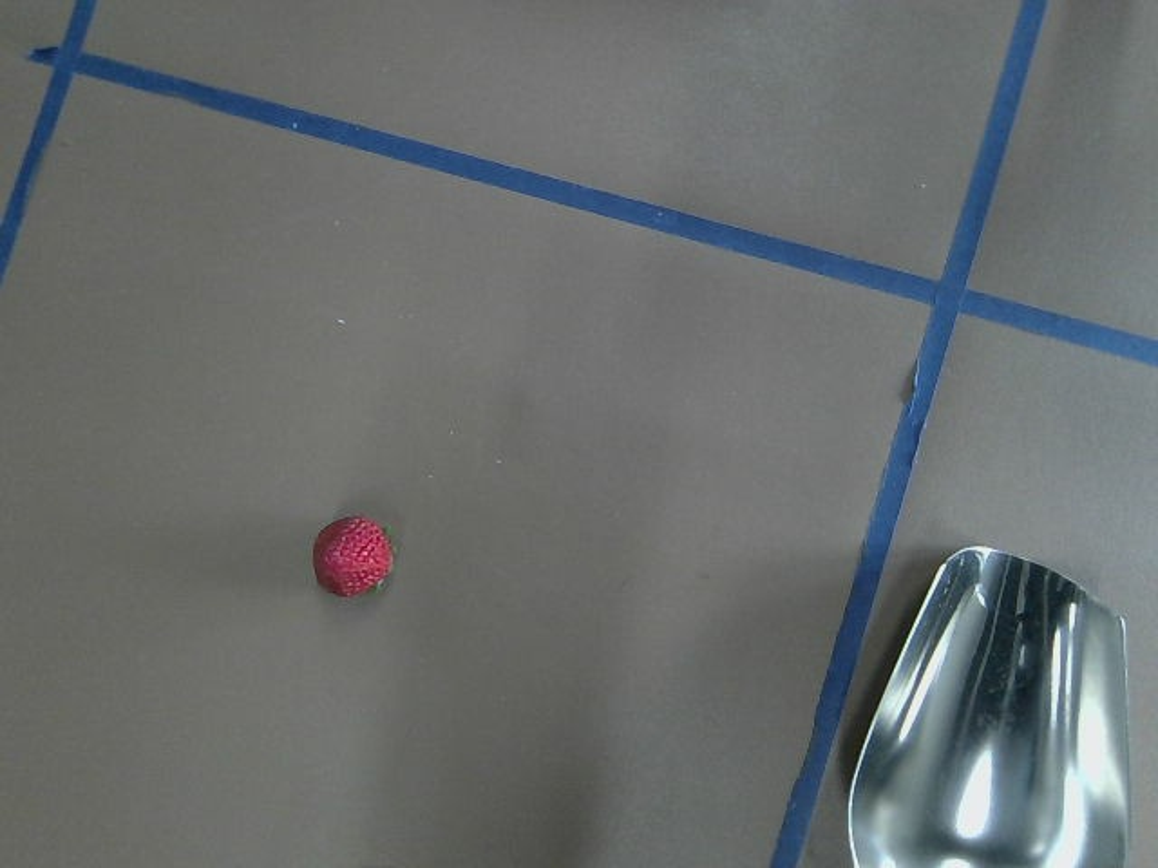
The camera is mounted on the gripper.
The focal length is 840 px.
Determine the distance from the metal scoop located at <996, 767> to the strawberry located at <351, 550>. 10 in.
teleop here, will the strawberry located at <351, 550> fit between the pads at 0.57 in open? Write 1 for yes and 0 for no. 0
Guess how far the strawberry located at <351, 550> is from the lens. 13 in.
